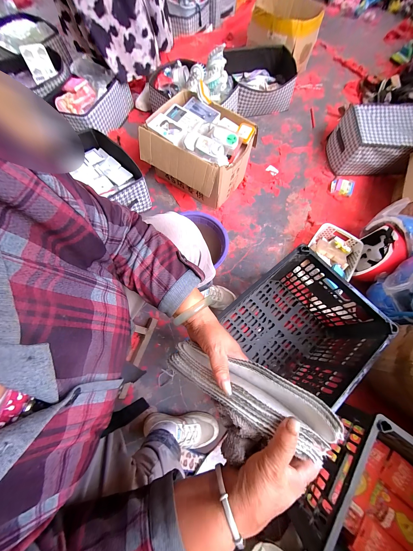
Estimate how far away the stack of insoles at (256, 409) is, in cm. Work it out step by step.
Endpoints: (175, 351), (340, 443)
Actual size ≈ 26.9 cm
Size in pixels = √((340 - 175)² + (443 - 351)²) = 189 px
Focal length ≈ 200 px
Depth = focal length · actual size / size in pixels = 200 · 26.9 / 189 = 28.5 cm
